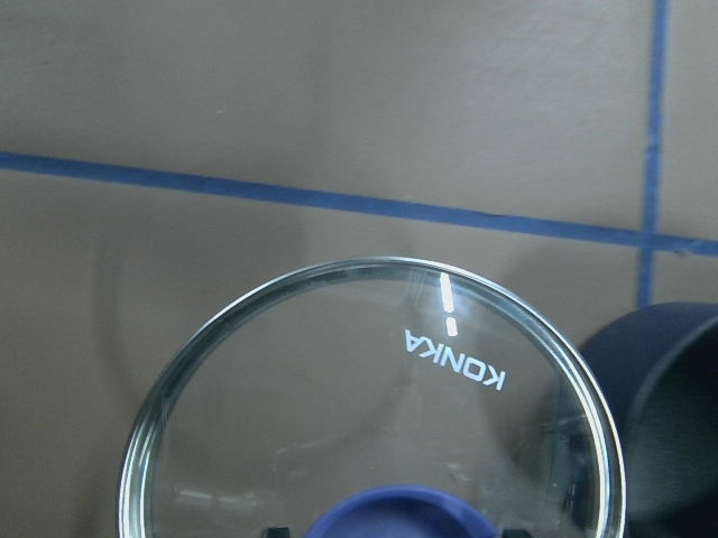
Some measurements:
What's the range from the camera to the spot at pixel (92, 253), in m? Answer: About 0.294 metres.
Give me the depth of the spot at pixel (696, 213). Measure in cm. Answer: About 31.8 centimetres.
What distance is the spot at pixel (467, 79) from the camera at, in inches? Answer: About 12.3 inches.
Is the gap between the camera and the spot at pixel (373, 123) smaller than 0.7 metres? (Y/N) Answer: Y.
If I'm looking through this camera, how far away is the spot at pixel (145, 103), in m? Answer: About 0.299 metres.
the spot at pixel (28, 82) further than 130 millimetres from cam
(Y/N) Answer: Y.
